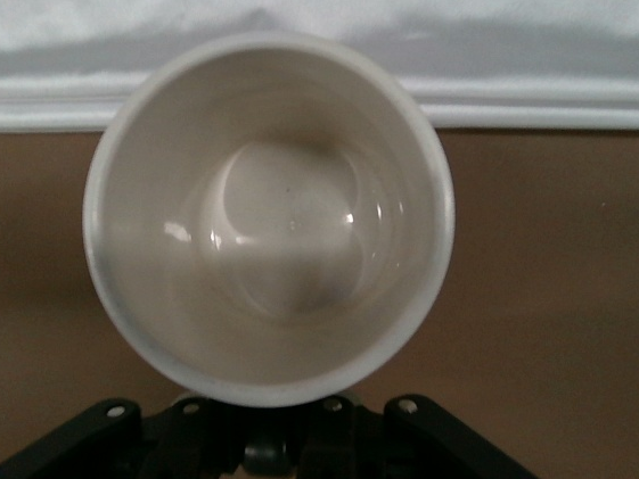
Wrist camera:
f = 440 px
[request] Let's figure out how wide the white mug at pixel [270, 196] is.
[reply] Looks like 3.8 in.
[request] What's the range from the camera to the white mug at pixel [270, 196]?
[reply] Approximately 7.4 in.
